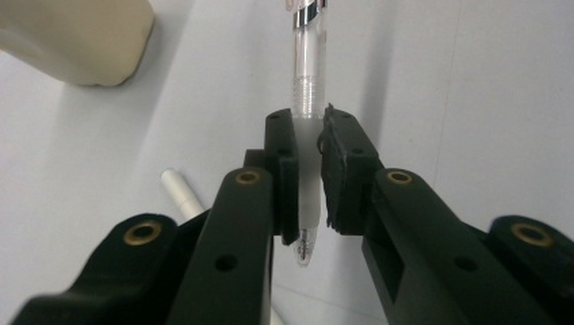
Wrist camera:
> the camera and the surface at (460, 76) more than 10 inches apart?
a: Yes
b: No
b
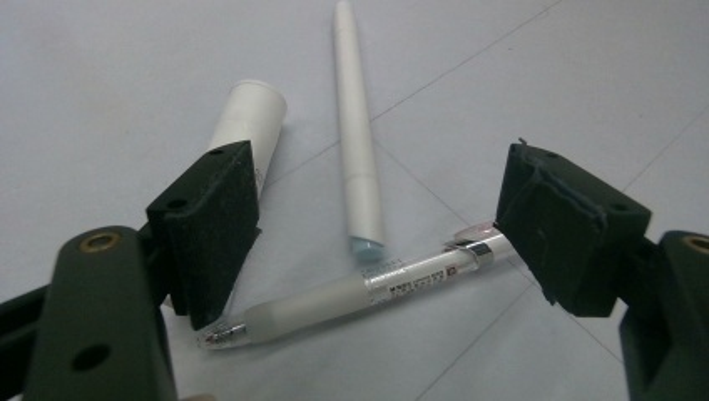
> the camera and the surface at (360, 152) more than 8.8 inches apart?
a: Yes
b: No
b
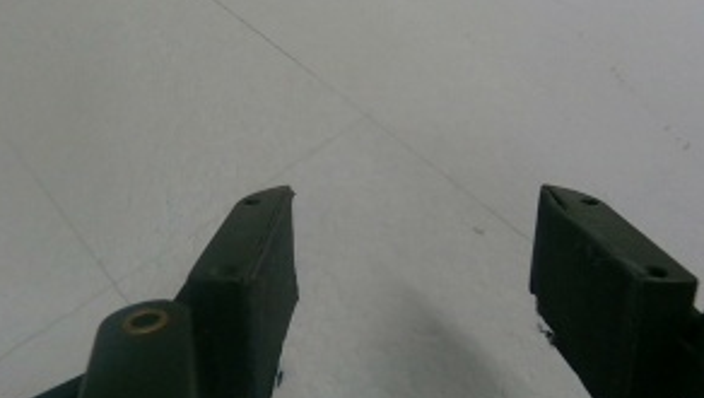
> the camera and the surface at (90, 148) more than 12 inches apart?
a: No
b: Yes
a
